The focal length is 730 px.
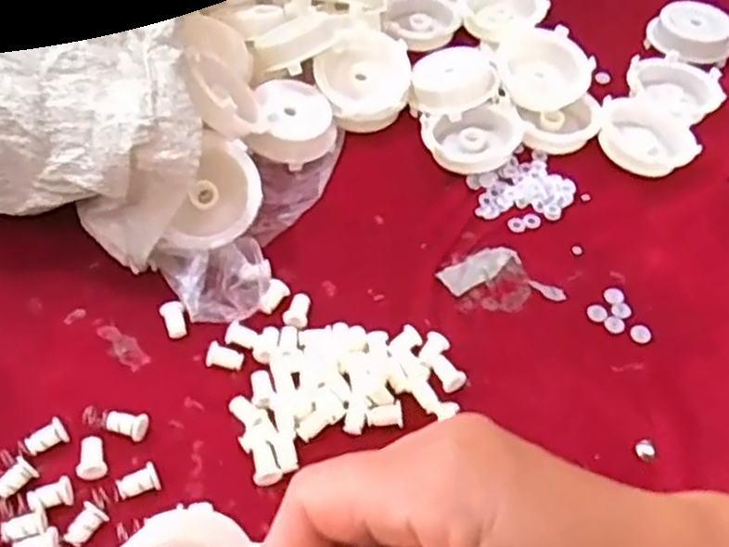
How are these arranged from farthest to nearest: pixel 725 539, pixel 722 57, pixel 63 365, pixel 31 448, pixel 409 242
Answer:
1. pixel 722 57
2. pixel 409 242
3. pixel 63 365
4. pixel 31 448
5. pixel 725 539

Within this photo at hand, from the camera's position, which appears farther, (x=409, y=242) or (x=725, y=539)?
(x=409, y=242)

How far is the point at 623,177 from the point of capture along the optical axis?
42.7 cm

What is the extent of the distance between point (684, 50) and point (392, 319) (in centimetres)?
30.9

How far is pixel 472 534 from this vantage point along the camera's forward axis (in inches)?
7.09

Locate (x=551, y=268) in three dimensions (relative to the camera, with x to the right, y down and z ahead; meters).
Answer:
(0.099, -0.003, 0.385)

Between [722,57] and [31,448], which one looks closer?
[31,448]

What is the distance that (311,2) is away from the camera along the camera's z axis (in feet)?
1.621

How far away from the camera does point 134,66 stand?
0.355 m

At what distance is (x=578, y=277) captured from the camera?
381mm

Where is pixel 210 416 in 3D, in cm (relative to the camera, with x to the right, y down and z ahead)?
(-7.0, 6.5, 32.8)

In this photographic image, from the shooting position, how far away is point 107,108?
33.3 cm

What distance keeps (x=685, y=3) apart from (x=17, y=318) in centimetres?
47.9

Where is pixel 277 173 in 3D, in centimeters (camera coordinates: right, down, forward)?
(-5.1, -5.9, 42.8)

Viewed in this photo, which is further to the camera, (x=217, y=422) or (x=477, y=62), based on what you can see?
(x=477, y=62)

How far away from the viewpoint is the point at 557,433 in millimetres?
323

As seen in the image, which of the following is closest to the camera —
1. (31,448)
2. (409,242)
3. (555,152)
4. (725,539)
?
(725,539)

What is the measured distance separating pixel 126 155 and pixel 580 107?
0.281 meters

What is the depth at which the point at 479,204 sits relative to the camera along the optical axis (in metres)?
0.414

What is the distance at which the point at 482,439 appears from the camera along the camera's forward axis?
0.649ft

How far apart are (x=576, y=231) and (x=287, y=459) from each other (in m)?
0.205

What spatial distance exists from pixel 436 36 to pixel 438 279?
0.209 m

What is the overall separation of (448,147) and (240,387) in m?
0.195
